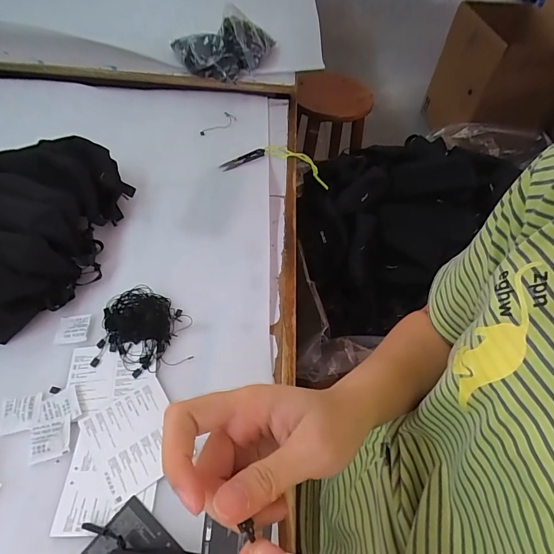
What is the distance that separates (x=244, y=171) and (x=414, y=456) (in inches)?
20.72

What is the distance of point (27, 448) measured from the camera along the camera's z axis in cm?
37.8

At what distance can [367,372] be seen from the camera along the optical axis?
28.0 centimetres

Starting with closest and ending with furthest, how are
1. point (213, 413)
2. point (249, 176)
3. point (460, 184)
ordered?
point (213, 413) → point (249, 176) → point (460, 184)

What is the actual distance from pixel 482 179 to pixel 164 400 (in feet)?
2.998

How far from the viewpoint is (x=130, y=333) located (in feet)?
1.513

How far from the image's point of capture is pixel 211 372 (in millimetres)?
448

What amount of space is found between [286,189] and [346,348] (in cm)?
30.3

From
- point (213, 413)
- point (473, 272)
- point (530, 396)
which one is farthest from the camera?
point (473, 272)

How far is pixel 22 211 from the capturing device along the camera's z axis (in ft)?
1.522

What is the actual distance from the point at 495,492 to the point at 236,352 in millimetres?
304

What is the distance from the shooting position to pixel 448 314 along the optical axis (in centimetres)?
33.8

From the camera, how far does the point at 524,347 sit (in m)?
0.214

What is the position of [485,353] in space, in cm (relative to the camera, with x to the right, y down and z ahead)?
(13.1, 4.8, 23.3)

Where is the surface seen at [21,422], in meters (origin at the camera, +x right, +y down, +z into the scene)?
(-0.271, 0.155, 0.392)

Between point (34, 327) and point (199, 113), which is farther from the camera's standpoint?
point (199, 113)

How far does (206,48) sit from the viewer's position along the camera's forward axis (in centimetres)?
73.4

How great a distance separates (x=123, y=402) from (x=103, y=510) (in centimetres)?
10.3

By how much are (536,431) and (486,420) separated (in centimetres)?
2.9

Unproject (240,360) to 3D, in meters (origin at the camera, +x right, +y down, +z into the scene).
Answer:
(-0.045, 0.104, 0.460)

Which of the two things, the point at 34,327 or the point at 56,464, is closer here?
the point at 56,464

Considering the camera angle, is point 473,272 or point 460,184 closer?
point 473,272

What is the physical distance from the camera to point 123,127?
865 mm
